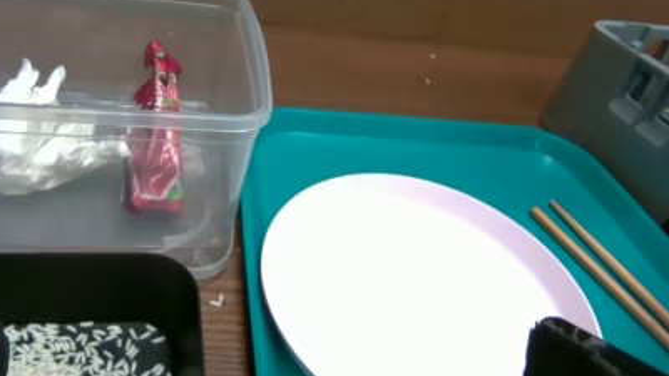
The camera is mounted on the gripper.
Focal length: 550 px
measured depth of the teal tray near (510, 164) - 448 mm
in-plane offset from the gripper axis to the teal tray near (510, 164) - Right by 199 mm / down by 138 mm
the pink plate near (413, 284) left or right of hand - Right
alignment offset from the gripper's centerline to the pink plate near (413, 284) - Right by 85 mm / down by 139 mm
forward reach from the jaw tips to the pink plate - 178 mm
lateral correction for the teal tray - Right by 199 mm
